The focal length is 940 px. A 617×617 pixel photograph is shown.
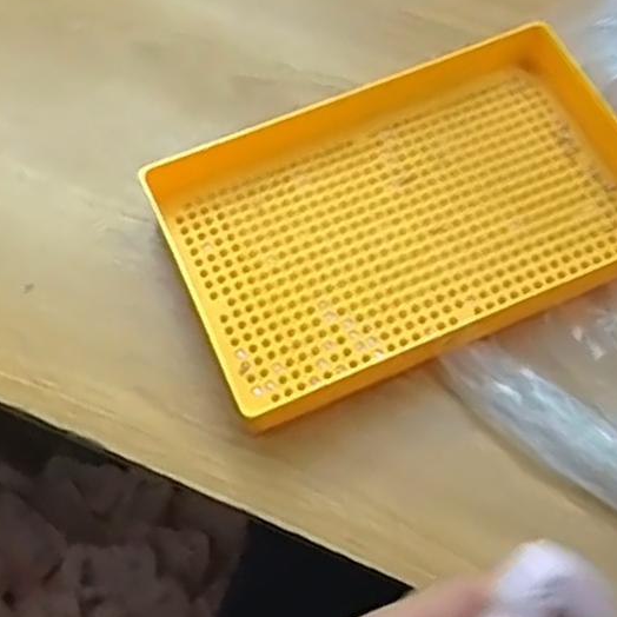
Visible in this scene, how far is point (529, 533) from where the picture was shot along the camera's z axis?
44.6cm

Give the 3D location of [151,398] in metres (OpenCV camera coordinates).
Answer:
(-0.079, 0.045, 0.472)

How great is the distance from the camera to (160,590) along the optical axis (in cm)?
89.9

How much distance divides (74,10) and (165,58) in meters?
0.07

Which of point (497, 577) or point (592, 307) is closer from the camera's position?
point (497, 577)

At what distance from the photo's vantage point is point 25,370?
1.558 ft

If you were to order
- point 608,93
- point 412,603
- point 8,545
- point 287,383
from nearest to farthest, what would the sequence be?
point 412,603
point 287,383
point 608,93
point 8,545

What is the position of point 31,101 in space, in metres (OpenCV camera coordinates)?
(-0.167, -0.124, 0.555)

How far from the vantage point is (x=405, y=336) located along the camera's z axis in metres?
0.48

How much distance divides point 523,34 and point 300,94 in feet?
0.43

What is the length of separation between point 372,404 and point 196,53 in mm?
248

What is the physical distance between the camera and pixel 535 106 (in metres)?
0.54

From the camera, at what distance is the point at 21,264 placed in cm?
50.9

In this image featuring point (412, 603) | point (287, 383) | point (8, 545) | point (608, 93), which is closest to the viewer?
point (412, 603)

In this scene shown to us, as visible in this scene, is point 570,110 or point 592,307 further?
point 570,110

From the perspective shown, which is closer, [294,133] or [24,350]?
[24,350]

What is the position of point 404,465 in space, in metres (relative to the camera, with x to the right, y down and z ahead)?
(0.046, 0.075, 0.455)

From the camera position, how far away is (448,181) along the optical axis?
51.4 centimetres

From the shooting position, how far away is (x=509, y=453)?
1.509 ft

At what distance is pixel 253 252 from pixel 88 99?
5.98 inches

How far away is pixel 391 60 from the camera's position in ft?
1.91

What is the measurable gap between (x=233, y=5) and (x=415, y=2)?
11.6 cm

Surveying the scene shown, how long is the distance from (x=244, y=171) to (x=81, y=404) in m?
0.15
